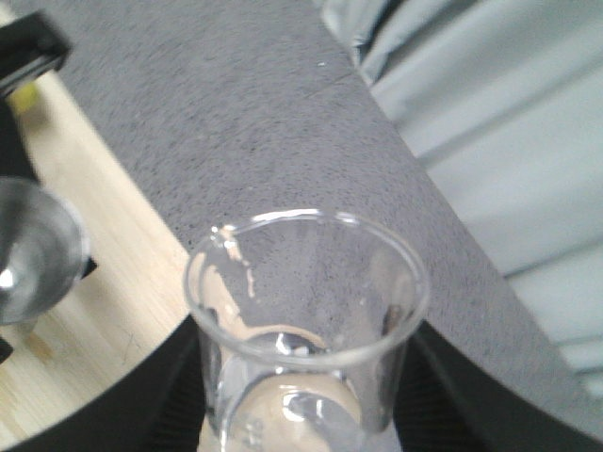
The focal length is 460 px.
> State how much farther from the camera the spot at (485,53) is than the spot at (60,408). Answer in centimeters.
Seen from the camera, the spot at (485,53) lies further off than the spot at (60,408) by about 19.6 centimetres.
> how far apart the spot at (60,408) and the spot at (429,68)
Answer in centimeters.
Straight-line distance, the spot at (60,408) to the spot at (429,68): 44.7 centimetres.
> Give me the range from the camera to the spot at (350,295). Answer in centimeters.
The estimated depth of the spot at (350,295) from the camera is 14.3 centimetres.
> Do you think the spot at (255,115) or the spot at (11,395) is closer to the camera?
Between the spot at (255,115) and the spot at (11,395), the one closer to the camera is the spot at (11,395).
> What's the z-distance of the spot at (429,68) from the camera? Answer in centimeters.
The range from the camera to the spot at (429,68) is 49.7 centimetres.
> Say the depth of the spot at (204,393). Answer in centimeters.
The camera is separated from the spot at (204,393) by 10.0 centimetres.
